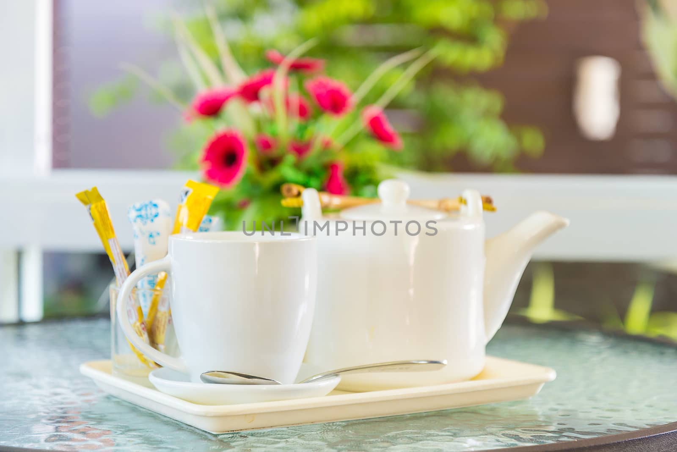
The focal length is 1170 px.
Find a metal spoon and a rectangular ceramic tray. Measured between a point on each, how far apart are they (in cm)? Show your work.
Metal spoon: pixel (315, 377), depth ~ 69.2 cm
Rectangular ceramic tray: pixel (334, 404), depth ~ 67.5 cm
Gap in the image plane ~ 1.7 cm
Depth gap = 69.2 - 67.5 = 1.7 cm
Total distance = sqrt(gap in the image plane**2 + depth gap**2) = sqrt(1.7**2 + 1.7**2) = 2.4 cm
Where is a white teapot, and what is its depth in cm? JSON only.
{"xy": [413, 285], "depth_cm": 71.8}
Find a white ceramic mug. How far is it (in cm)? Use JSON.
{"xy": [235, 302], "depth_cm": 66.2}
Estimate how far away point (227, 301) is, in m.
0.662
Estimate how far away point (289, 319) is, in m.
0.676
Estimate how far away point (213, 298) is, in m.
0.664
